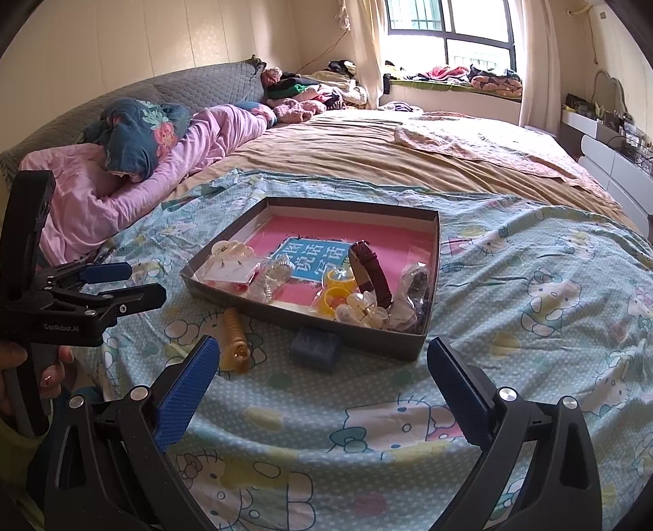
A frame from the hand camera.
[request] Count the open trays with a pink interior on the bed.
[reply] There is one open tray with a pink interior.
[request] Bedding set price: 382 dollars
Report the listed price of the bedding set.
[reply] The bedding set is listed at 382 dollars.
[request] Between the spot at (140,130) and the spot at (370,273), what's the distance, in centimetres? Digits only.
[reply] 71.8
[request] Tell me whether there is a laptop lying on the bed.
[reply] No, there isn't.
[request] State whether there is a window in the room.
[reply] Yes, there is a window at the back of the room.
